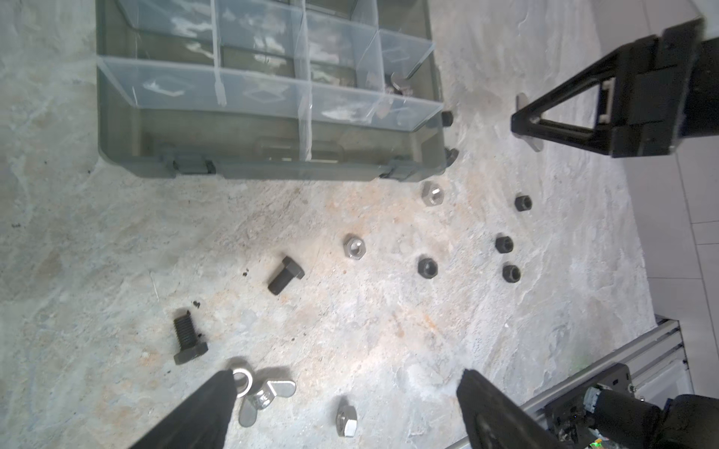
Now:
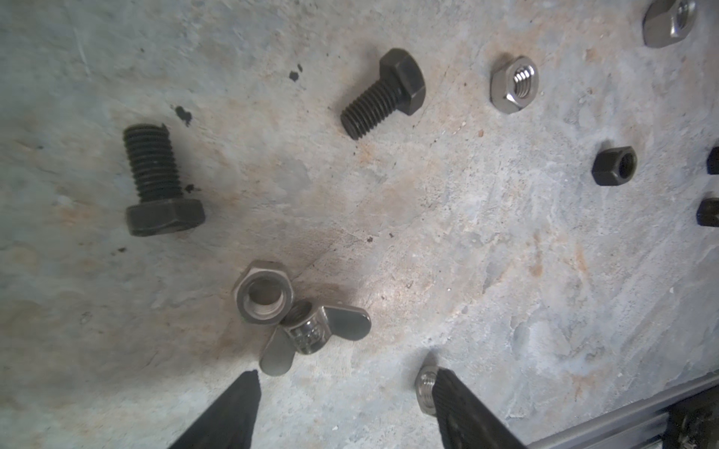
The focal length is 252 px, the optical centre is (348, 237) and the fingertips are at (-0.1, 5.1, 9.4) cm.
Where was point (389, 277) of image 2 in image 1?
[308, 357]
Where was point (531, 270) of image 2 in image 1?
[397, 335]
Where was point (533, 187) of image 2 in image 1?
[383, 289]
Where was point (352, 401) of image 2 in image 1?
[297, 438]
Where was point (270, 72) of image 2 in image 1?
[234, 275]
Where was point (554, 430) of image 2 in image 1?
[451, 441]
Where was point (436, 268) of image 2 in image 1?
[335, 346]
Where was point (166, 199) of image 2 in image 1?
[192, 347]
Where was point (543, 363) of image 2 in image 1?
[425, 392]
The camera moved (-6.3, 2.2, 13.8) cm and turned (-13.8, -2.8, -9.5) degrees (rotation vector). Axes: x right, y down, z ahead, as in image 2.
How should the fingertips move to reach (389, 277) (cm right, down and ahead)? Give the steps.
In image 1: (308, 357)
Lens distortion: small
Corrected for the turn = (308, 357) rotated by (13.8, 2.8, 9.5) degrees = (310, 282)
Parallax in x = 310 - 389 = -79 px
Pixels from centre = 310 - 348 = -38 px
Depth = (focal length * move right - pixels from centre * move ahead) / parallax = (252 * (-6.3) - (-38) * 13.8) / (-79) = (-1587.6 - (-524.4)) / (-79) = -1063.2 / (-79) = 13.5 cm
Right of the camera = (x - centre x) * depth / focal length = (389 - 348) * 13.5 / 252 = 2.2 cm
Down from the camera = (y - centre y) * depth / focal length = (277 - 237) * 13.5 / 252 = 2.1 cm
Offset = (right, down, depth) - fingertips = (2.2, 2.1, 13.5) - (-0.1, 5.1, 9.4) = (2.3, -3.0, 4.1) cm
Would the fingertips close on that exact spot? no
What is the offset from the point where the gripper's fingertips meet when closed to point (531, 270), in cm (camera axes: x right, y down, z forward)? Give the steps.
In image 1: (397, 335)
Lens distortion: small
Corrected for the turn = (397, 335) rotated by (13.8, 2.8, 9.5) degrees = (395, 278)
Parallax in x = 395 - 531 = -136 px
Pixels from centre = 395 - 348 = 47 px
Depth = (focal length * move right - pixels from centre * move ahead) / parallax = (252 * (-6.3) - 47 * 13.8) / (-136) = (-1587.6 - 648.6) / (-136) = -2236.2 / (-136) = 16.4 cm
Right of the camera: about 12.0 cm
Down from the camera: about 2.0 cm
Offset = (right, down, depth) - fingertips = (12.0, 2.0, 16.4) - (-0.1, 5.1, 9.4) = (12.1, -3.1, 7.0) cm
Would the fingertips close on that exact spot? no
